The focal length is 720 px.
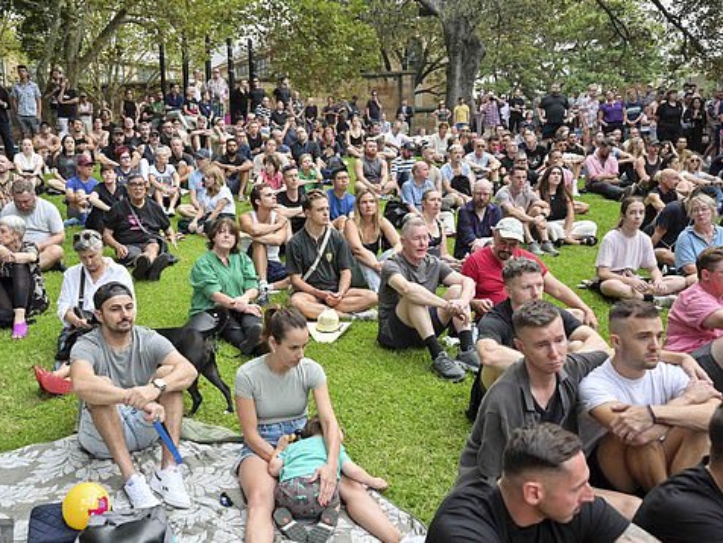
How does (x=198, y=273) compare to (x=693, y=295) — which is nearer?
(x=693, y=295)

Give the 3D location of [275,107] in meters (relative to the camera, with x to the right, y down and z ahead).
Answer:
(-2.44, -4.66, 20.46)

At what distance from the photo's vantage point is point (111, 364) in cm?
433

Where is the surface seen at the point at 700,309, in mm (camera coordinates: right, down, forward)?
(2375, 266, 5211)

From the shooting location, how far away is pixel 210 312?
647cm

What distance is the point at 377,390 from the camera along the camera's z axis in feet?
19.2

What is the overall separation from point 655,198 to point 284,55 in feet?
57.3

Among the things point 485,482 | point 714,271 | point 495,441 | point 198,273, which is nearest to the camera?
point 485,482

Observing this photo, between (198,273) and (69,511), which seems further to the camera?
(198,273)

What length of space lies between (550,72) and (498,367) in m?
39.1

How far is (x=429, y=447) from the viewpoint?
16.2ft

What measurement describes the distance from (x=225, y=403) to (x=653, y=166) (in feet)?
37.3

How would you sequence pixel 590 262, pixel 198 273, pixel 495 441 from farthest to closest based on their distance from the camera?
pixel 590 262
pixel 198 273
pixel 495 441

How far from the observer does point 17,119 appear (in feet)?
52.7

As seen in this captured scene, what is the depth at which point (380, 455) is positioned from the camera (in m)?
4.81

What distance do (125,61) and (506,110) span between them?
16.4m

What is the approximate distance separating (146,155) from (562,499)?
12.4 metres

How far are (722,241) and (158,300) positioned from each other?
5.99m

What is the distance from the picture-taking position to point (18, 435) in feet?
16.4

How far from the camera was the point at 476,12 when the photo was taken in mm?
21693

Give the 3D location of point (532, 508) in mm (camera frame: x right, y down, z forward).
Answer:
(612, 850, 2635)

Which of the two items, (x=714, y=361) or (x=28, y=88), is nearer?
(x=714, y=361)

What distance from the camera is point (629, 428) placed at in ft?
12.0
